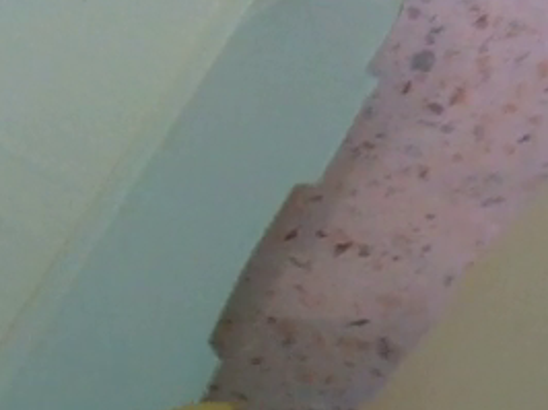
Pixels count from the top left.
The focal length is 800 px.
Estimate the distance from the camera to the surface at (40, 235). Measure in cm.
Around 14.5 cm.
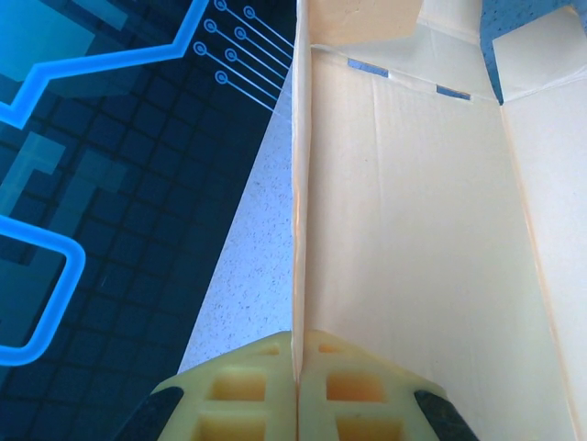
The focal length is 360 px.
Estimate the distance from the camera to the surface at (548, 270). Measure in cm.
Around 14.0 cm.
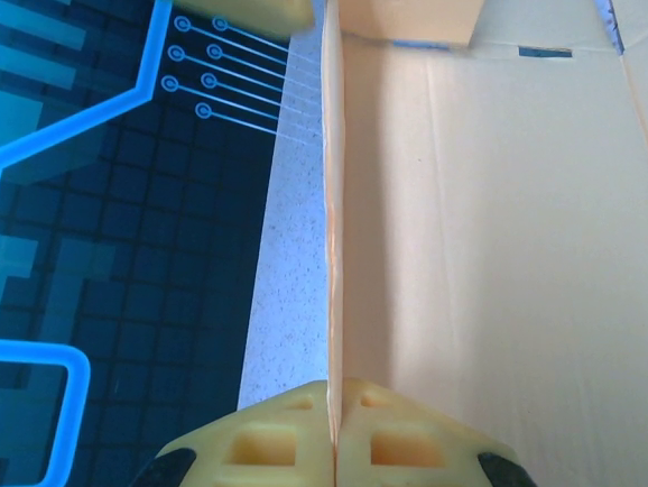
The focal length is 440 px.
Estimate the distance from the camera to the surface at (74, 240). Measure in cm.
Around 40.7 cm.
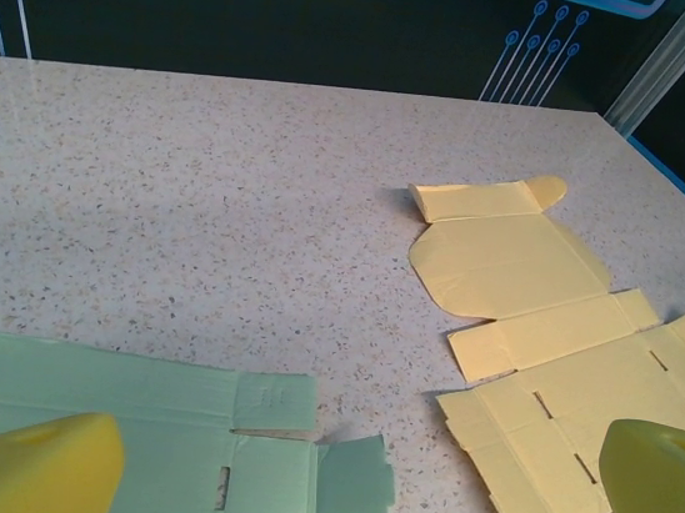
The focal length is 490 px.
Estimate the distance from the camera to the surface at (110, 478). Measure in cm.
Around 9.1 cm.
